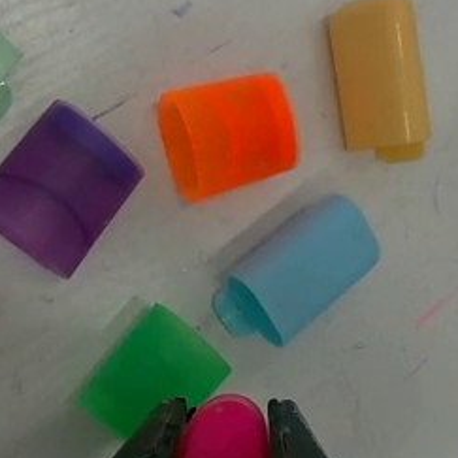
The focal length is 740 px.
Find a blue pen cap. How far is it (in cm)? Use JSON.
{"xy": [315, 257], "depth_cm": 19.0}
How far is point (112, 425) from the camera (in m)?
0.172
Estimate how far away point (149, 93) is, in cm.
18.1
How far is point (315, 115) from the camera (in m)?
0.206
